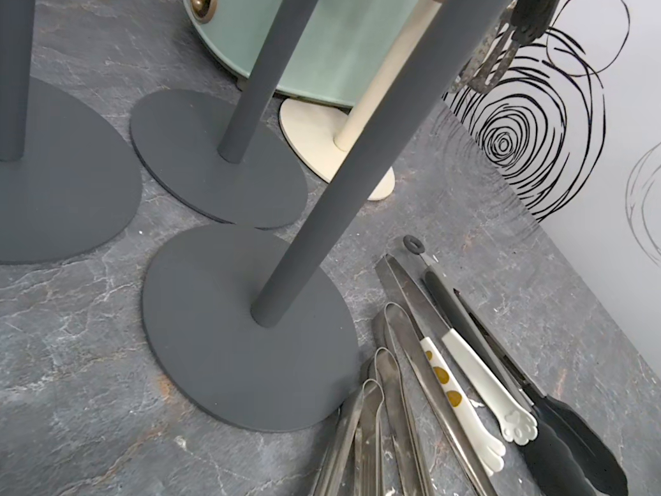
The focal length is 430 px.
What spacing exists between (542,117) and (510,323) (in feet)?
1.429

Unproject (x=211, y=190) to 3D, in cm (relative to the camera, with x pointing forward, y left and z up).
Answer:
(31.5, 8.4, 3.7)

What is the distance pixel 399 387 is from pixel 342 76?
0.313 metres

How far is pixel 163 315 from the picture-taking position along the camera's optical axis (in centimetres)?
23.3

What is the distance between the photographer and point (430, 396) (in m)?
0.302

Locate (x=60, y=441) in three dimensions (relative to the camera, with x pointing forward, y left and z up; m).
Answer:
(0.176, 0.111, -0.075)

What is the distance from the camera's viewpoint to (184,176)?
0.309m

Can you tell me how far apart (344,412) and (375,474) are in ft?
0.122

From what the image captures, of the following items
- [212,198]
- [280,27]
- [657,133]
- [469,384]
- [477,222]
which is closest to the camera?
[280,27]

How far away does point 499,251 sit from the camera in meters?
0.533

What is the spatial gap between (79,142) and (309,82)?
231 mm

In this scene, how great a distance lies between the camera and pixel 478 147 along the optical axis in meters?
0.742

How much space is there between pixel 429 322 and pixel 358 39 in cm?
26.8

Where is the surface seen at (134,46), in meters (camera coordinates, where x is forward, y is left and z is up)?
(0.379, 0.161, 0.154)

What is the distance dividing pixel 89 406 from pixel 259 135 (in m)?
0.260

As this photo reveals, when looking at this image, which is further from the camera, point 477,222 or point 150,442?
point 477,222

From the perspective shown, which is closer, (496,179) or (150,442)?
(150,442)

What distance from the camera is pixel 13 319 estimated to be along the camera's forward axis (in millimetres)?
198

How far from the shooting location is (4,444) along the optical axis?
0.548 ft

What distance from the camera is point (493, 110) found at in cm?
79.0

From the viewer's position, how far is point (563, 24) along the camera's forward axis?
0.700 m

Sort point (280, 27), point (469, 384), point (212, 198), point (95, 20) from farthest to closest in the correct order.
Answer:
point (95, 20), point (469, 384), point (212, 198), point (280, 27)
